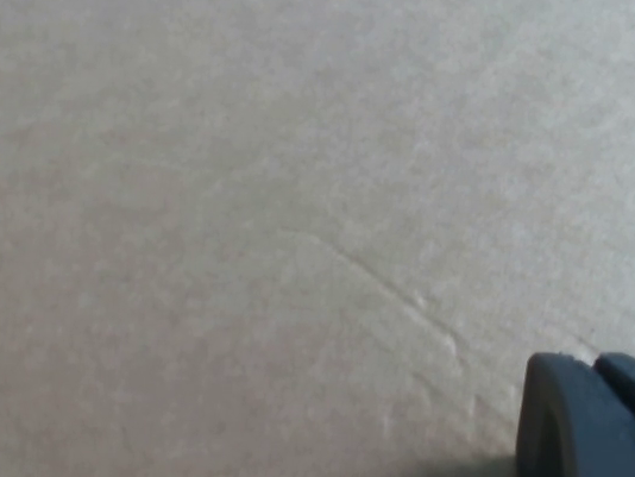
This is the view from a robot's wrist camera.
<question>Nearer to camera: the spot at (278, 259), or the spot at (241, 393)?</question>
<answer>the spot at (241, 393)</answer>
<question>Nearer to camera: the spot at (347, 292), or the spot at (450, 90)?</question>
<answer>the spot at (347, 292)</answer>
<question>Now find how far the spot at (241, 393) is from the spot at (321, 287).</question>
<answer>3.0 centimeters</answer>
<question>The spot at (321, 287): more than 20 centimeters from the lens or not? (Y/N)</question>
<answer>N</answer>
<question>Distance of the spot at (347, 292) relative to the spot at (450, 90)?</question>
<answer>7.4 centimeters</answer>
